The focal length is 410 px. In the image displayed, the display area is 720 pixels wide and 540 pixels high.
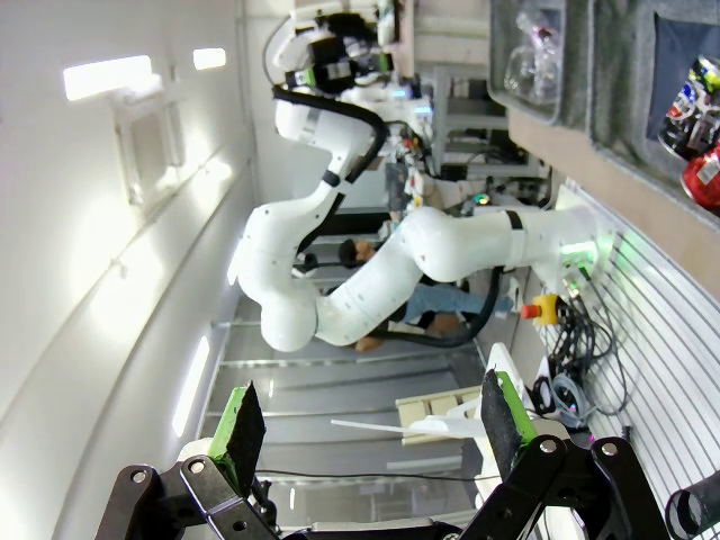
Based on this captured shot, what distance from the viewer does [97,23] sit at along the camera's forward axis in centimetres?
169.9

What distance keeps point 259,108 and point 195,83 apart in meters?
1.69

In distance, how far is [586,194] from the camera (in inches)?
30.29

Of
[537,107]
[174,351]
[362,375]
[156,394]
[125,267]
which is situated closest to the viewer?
[537,107]

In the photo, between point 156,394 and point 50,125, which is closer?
point 50,125

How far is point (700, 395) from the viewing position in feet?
1.48

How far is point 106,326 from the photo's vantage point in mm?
1968

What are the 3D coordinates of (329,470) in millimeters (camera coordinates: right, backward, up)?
(-251, -3392, -1712)

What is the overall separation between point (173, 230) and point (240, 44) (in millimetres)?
2912

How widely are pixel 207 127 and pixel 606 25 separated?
3.75 m

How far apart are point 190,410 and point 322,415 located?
55.03 inches

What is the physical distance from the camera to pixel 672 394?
1.702 ft

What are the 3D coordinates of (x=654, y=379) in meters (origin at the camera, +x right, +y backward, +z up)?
(0.521, -0.571, -0.177)

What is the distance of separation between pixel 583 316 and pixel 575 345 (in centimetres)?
7.9

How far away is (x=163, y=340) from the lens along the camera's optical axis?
104.60 inches

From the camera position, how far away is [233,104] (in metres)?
4.24

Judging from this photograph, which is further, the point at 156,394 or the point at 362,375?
the point at 362,375

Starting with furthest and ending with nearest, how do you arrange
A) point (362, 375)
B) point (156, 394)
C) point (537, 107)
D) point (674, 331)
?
point (362, 375) > point (156, 394) > point (537, 107) > point (674, 331)

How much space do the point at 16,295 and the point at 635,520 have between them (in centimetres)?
195.8

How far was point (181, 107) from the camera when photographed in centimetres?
294.9

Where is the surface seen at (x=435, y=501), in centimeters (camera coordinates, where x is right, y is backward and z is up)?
(67.0, -310.3, -189.1)

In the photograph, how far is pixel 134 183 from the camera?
2277mm

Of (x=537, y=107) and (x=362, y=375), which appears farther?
(x=362, y=375)
